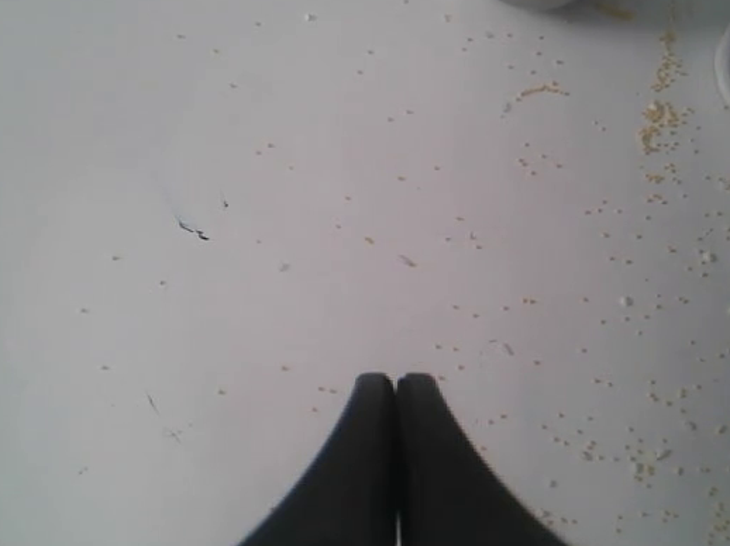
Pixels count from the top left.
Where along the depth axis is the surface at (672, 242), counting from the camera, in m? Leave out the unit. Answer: 0.293
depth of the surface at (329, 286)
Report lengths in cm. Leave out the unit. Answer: 28.7
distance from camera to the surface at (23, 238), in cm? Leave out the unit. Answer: 28.6
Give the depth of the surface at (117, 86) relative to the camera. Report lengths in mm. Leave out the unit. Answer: 295
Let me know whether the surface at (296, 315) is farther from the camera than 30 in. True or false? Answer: false
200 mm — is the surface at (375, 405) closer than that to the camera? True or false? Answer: true
